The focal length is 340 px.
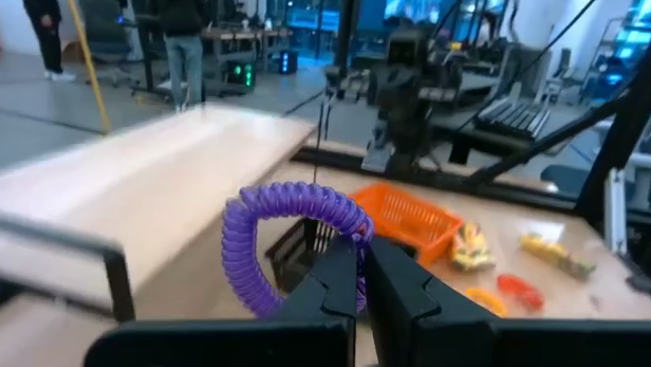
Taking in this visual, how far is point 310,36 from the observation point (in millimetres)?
4130

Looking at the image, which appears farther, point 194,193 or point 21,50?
point 21,50

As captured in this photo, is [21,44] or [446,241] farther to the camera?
[21,44]

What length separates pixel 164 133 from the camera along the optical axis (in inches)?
15.89

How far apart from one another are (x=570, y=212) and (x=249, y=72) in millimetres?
3773

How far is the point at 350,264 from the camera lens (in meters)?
0.082

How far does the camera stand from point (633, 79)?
22.24 inches

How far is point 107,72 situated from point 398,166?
4358 millimetres

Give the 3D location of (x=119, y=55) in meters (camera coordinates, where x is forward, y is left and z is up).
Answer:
(3.642, 2.209, 1.374)

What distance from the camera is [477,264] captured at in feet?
1.528

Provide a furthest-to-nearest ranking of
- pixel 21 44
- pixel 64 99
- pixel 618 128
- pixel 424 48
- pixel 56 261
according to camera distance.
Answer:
pixel 21 44 > pixel 64 99 > pixel 618 128 > pixel 424 48 > pixel 56 261

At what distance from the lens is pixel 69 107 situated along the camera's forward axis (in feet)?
10.548

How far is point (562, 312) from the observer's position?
1.371 ft

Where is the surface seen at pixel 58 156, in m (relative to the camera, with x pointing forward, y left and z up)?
(0.319, 0.252, 0.026)

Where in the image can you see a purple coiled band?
[285, 235]

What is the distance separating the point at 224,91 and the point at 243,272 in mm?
3999

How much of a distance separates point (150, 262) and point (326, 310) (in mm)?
176

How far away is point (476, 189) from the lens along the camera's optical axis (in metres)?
0.707
